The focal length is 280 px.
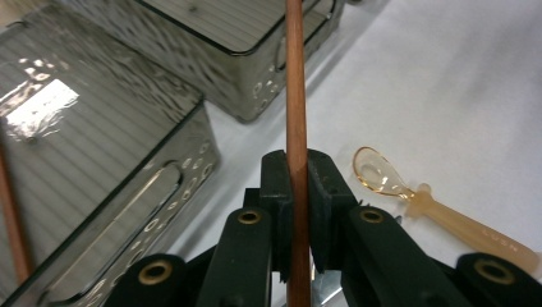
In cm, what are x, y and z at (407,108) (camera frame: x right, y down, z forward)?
(11.5, -3.9, 23.3)

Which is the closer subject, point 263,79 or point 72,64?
point 263,79

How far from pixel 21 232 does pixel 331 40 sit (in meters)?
0.29

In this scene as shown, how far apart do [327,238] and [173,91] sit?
133 millimetres

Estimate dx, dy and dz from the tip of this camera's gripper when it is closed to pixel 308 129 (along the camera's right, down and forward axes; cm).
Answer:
(2.1, -2.7, 10.8)

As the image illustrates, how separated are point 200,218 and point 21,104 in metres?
0.18

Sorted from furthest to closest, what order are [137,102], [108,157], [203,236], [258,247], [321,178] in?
[137,102]
[108,157]
[203,236]
[321,178]
[258,247]

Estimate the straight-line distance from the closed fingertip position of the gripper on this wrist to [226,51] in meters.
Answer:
0.09

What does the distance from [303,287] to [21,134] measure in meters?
0.25

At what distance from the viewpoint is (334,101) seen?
0.23 metres

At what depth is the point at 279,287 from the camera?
17.4 centimetres

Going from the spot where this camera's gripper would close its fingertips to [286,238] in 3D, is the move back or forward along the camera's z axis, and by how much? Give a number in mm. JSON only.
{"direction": "back", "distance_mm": 36}

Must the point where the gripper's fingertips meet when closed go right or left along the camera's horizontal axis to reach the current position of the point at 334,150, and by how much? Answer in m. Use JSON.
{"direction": "right", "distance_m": 0.039}

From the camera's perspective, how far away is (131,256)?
6.48 inches

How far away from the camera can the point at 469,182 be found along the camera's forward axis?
20.4cm

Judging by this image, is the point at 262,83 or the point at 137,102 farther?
the point at 137,102

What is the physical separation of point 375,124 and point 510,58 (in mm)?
160

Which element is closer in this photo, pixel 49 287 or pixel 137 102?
pixel 49 287

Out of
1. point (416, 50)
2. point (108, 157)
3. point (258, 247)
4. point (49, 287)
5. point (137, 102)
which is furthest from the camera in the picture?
point (416, 50)

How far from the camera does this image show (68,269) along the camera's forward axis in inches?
4.71

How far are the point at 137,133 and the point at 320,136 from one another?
0.472 ft

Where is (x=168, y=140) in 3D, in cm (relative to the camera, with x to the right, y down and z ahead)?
(-4.9, -0.7, 13.1)

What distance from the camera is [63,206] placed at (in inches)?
7.50

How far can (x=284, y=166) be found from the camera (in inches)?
3.67

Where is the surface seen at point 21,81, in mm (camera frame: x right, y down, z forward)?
(-216, -63, 238)

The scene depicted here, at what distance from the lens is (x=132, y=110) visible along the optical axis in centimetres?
22.6

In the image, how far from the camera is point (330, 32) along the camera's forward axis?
0.26m
